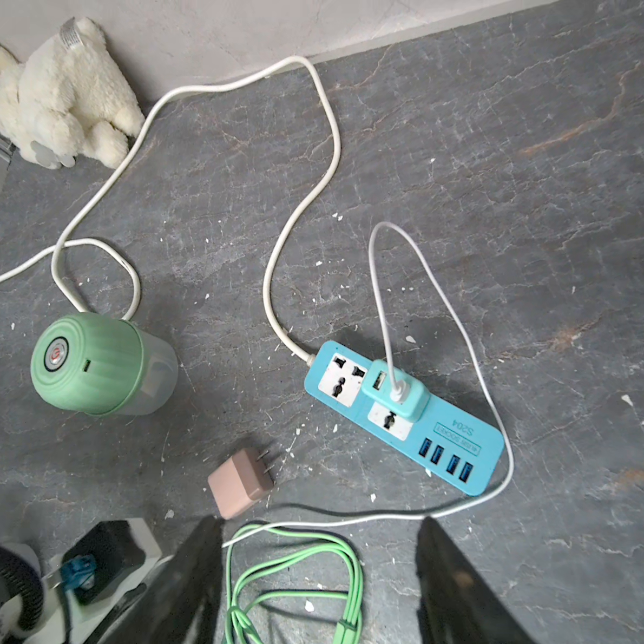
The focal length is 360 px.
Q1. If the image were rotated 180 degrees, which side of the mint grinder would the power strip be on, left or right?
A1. left

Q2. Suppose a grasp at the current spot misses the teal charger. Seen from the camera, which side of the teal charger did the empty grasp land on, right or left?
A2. left

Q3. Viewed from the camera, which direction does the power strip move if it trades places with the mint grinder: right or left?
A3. left

